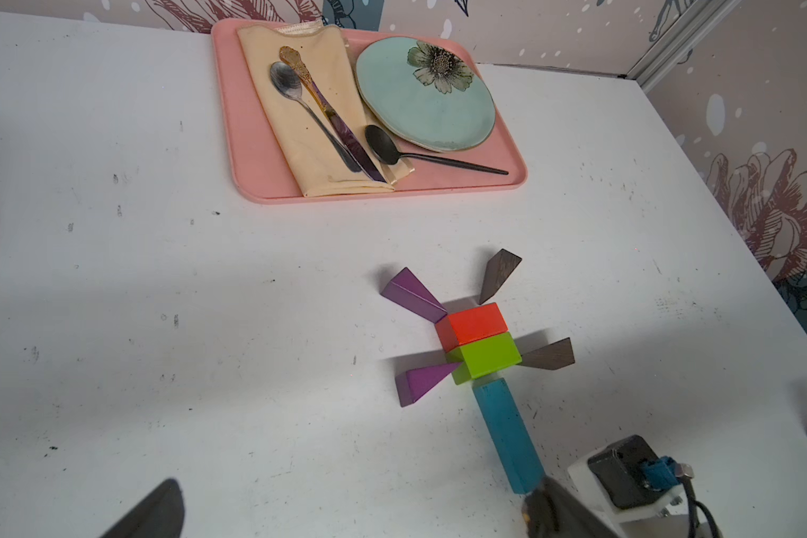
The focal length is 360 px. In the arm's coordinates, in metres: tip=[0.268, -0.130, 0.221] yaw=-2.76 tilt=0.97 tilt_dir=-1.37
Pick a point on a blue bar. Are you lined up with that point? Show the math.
Blue bar: at (506, 438)
Spot straight below the gripper: (284, 492)
Offset right in the picture ≈ 0.193 m
Offset up in the picture ≈ 0.041 m
Picture right, in the arm's axes = (cos(yaw), sin(yaw)) = (cos(-2.76), sin(-2.76)) = (-0.928, -0.372)
Picture up, in the arm's axes = (-sin(yaw), cos(yaw)) = (0.372, -0.928)
Move = offset right * picture right + offset up * picture up = 0.193 * (-0.928, -0.372) + 0.041 * (0.372, -0.928) = (-0.164, -0.110) m
Goal = tip + move = (0.268, -0.130) + (-0.164, -0.110) = (0.104, -0.240) m
Length of the move = sqrt((-0.164)^2 + (-0.110)^2) = 0.197 m
Lined up (within 0.02 m)? 0.197 >= 0.02, so no
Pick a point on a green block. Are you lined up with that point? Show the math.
Green block: at (487, 356)
Spot straight below the gripper: (284, 492)
Offset right in the picture ≈ 0.176 m
Offset up in the picture ≈ 0.106 m
Picture right, in the arm's axes = (cos(yaw), sin(yaw)) = (cos(-2.76), sin(-2.76)) = (-0.928, -0.372)
Picture up, in the arm's axes = (-sin(yaw), cos(yaw)) = (0.372, -0.928)
Move = offset right * picture right + offset up * picture up = 0.176 * (-0.928, -0.372) + 0.106 * (0.372, -0.928) = (-0.124, -0.164) m
Goal = tip + move = (0.268, -0.130) + (-0.124, -0.164) = (0.144, -0.294) m
Length of the move = sqrt((-0.124)^2 + (-0.164)^2) = 0.206 m
Lined up (within 0.02 m)? 0.206 >= 0.02, so no
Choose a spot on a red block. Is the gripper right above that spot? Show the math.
Red block: at (475, 323)
Spot straight below the gripper: (284, 492)
Offset right in the picture ≈ 0.167 m
Offset up in the picture ≈ 0.135 m
Picture right, in the arm's axes = (cos(yaw), sin(yaw)) = (cos(-2.76), sin(-2.76)) = (-0.928, -0.372)
Picture up, in the arm's axes = (-sin(yaw), cos(yaw)) = (0.372, -0.928)
Move = offset right * picture right + offset up * picture up = 0.167 * (-0.928, -0.372) + 0.135 * (0.372, -0.928) = (-0.105, -0.187) m
Goal = tip + move = (0.268, -0.130) + (-0.105, -0.187) = (0.163, -0.317) m
Length of the move = sqrt((-0.105)^2 + (-0.187)^2) = 0.214 m
Lined up (within 0.02 m)? 0.214 >= 0.02, so no
